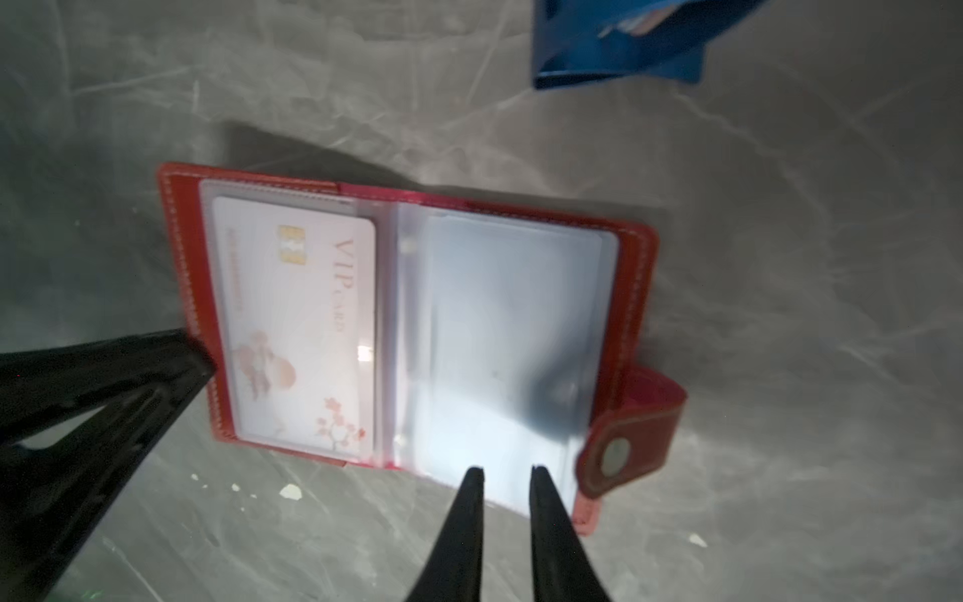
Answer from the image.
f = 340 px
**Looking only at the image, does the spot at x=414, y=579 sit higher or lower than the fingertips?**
Lower

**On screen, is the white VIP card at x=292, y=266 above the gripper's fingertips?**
Yes

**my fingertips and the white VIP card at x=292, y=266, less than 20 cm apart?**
Yes

